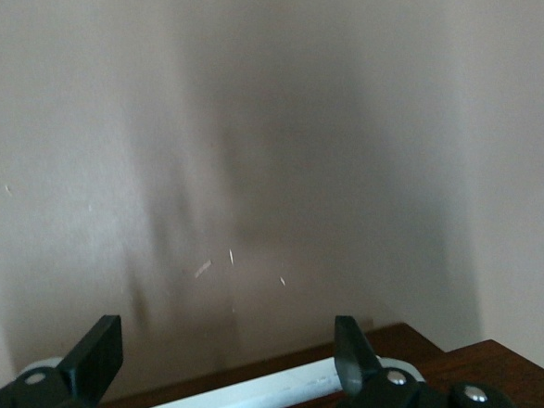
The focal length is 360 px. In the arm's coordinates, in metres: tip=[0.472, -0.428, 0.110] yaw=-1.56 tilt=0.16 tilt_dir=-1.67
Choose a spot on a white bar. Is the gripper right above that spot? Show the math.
White bar: pixel (312, 380)
Going straight down, the gripper lands at: (213, 253)
Offset right in the picture: about 0.047 m
Offset up in the picture: about -0.045 m
Picture right, in the arm's axes = (cos(yaw), sin(yaw)) = (cos(-1.56), sin(-1.56)) = (0.011, -1.000)
Picture up, in the arm's axes = (-sin(yaw), cos(yaw)) = (1.000, 0.011)
Move = offset right * picture right + offset up * picture up = 0.047 * (0.011, -1.000) + (-0.045) * (1.000, 0.011) = (-0.044, -0.047) m
New position = tip + move = (0.472, -0.428) + (-0.044, -0.047) = (0.428, -0.475) m
Distance to move = sqrt((-0.044)^2 + (-0.047)^2) = 0.064 m
Lined up (within 0.02 m)? 0.064 >= 0.02, so no
